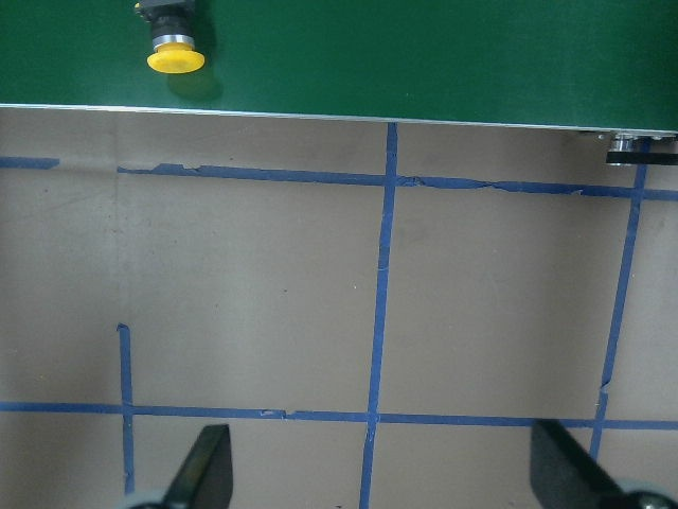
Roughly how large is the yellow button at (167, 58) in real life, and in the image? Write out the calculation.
Real size ≈ 3.7 cm
Endpoints: (148, 58), (203, 58)
Size in the image = 203 - 148 = 55 px
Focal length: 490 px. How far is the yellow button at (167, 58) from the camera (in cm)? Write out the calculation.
Distance from the camera = focal length × real size / size in the image = 490 × 3.7 / 55 = 33.0 cm
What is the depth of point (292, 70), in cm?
36.9
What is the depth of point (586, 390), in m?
0.504
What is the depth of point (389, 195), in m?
0.460
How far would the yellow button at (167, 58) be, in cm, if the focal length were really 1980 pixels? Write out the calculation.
Distance from the camera = focal length × real size / size in the image = 1980 × 3.7 / 55 = 133.2 cm
